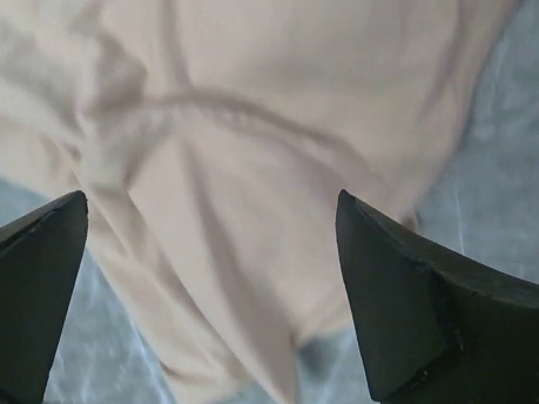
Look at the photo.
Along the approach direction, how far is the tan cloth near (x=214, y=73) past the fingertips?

Roughly 11.3cm ahead of the tips.

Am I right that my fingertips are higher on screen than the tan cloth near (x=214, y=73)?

No.

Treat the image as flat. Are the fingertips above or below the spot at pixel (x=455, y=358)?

In the image, the fingertips are above the spot at pixel (x=455, y=358).

